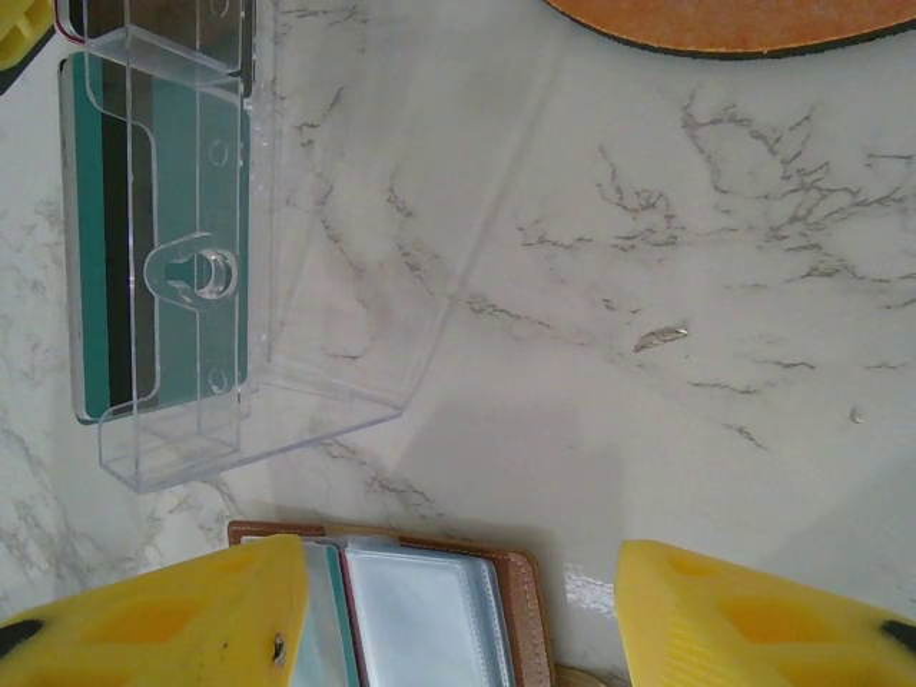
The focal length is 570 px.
Prompt: End effector frame, image vertical: up or down toward the card holder @ (430, 608)?
Response: Looks like down.

Prompt: Find the distance between the card holder @ (430, 608) and the camera. Give it in cm. A rough figure will do.
Response: Looks like 19 cm.

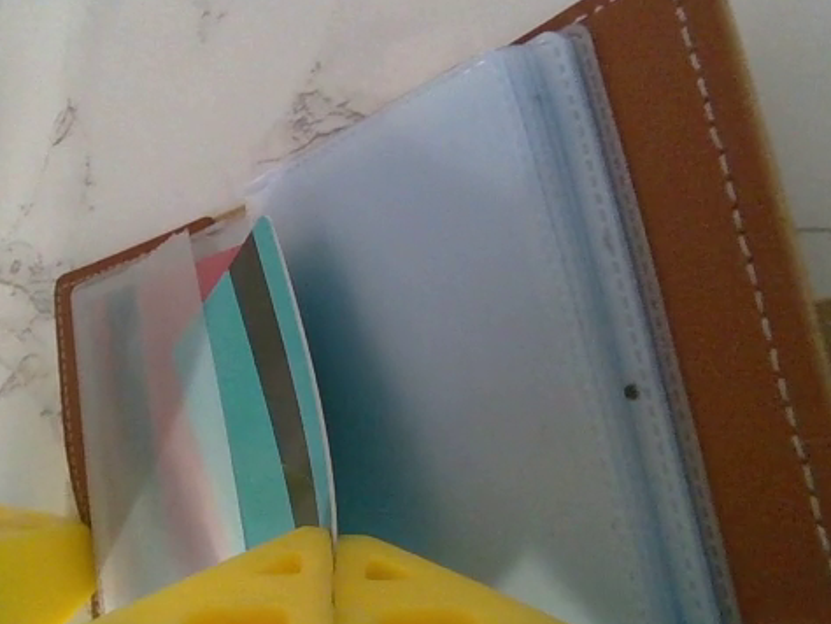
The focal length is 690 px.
Prompt: End effector frame, image vertical: up or down toward the card holder @ (724, 230)?
Response: Looks like up.

Prompt: Find the distance between the card holder @ (724, 230) and the camera. Give it in cm. A rough figure will do.
Response: Looks like 8 cm.

